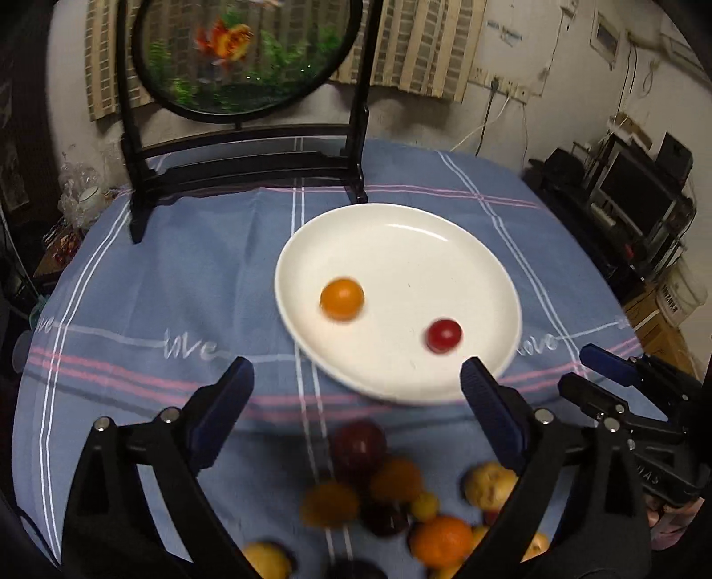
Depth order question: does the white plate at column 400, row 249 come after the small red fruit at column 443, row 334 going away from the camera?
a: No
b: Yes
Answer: b
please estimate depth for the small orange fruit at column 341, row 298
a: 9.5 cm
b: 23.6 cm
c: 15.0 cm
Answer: b
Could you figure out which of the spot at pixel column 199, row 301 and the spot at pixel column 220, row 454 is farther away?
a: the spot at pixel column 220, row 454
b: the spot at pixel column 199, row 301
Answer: b
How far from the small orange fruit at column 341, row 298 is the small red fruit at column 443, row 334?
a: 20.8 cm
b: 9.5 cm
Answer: b
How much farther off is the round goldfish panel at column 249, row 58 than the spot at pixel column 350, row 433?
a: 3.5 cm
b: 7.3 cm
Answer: b
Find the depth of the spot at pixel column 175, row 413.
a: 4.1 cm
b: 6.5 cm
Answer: b
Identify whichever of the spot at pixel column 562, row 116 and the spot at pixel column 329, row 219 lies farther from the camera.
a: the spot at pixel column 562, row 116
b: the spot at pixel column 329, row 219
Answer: a
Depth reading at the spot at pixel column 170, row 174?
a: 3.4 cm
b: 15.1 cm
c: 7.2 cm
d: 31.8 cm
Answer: d
